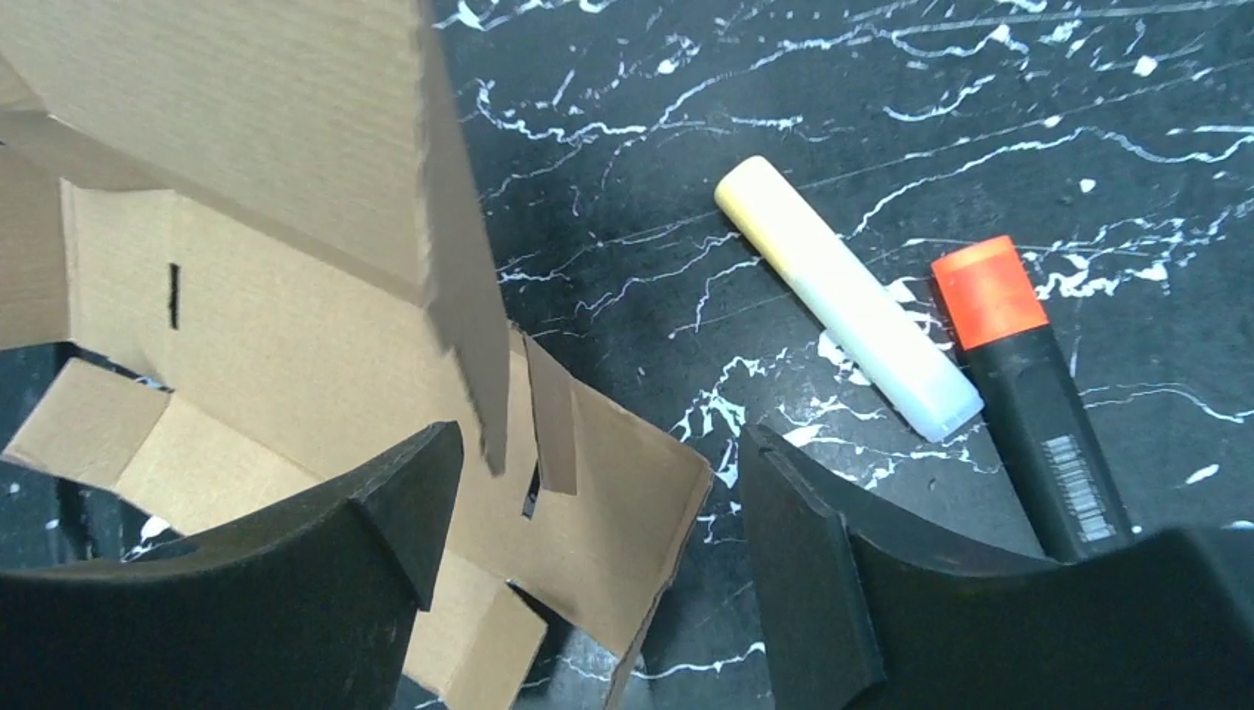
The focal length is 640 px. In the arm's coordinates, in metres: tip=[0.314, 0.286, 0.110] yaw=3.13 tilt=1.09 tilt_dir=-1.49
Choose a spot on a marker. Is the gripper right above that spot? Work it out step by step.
Marker: at (1034, 407)
Spot straight below the gripper: (630, 451)
Offset right in the image: about 0.126 m
Offset up in the image: about 0.011 m
Image right, in the arm's axes = (cos(yaw), sin(yaw)) = (cos(3.13), sin(3.13)) = (-1.000, 0.012)
Image up, in the arm's axes = (-sin(yaw), cos(yaw)) = (-0.012, -1.000)
Move = offset right * image right + offset up * image up = 0.126 * (-1.000, 0.012) + 0.011 * (-0.012, -1.000) = (-0.126, -0.009) m
New position = tip + move = (0.314, 0.286) + (-0.126, -0.009) = (0.188, 0.277) m
Length of the move = sqrt((-0.126)^2 + (-0.009)^2) = 0.126 m
Lined up (within 0.02 m)? 0.126 >= 0.02, so no
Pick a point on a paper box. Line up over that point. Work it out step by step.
Paper box: at (228, 252)
Spot straight below the gripper: (630, 451)
Offset right in the image: about -0.159 m
Offset up in the image: about 0.081 m
Image right, in the arm's axes = (cos(yaw), sin(yaw)) = (cos(3.13), sin(3.13)) = (-1.000, 0.012)
Image up, in the arm's axes = (-sin(yaw), cos(yaw)) = (-0.012, -1.000)
Move = offset right * image right + offset up * image up = -0.159 * (-1.000, 0.012) + 0.081 * (-0.012, -1.000) = (0.158, -0.083) m
New position = tip + move = (0.314, 0.286) + (0.158, -0.083) = (0.472, 0.203) m
Length of the move = sqrt(0.158^2 + (-0.083)^2) = 0.178 m
Lined up to begin with (within 0.02 m)? 0.178 >= 0.02, so no
